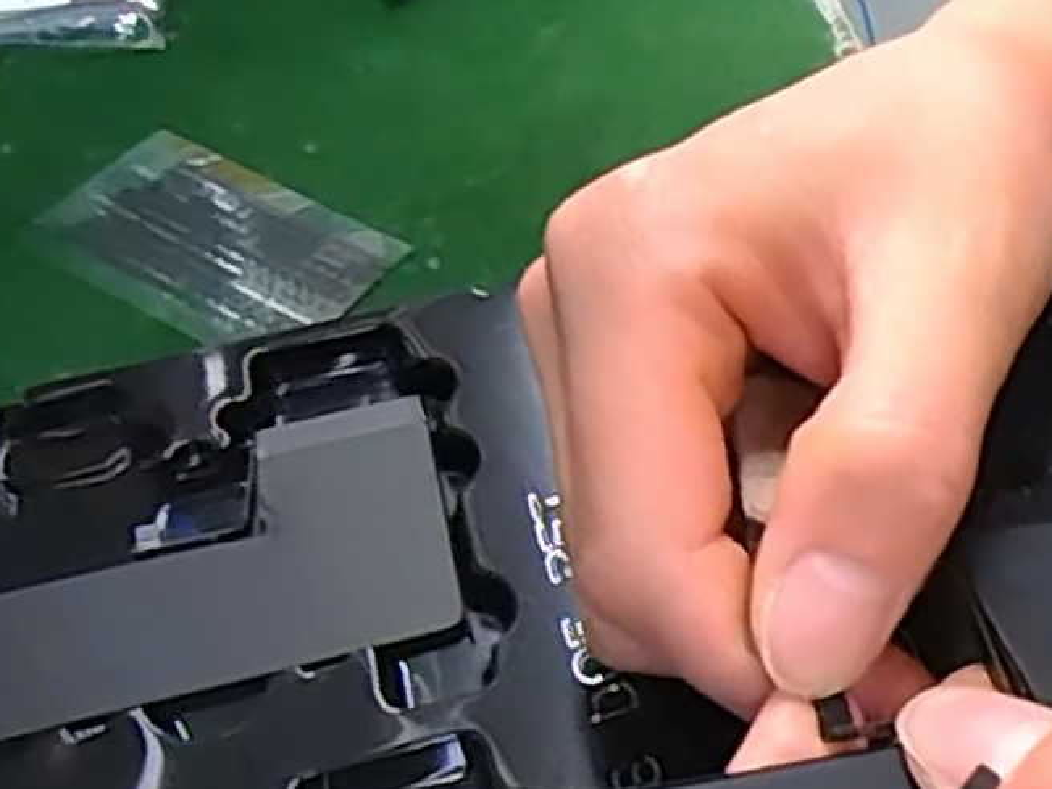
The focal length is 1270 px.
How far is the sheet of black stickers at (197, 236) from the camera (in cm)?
37.9
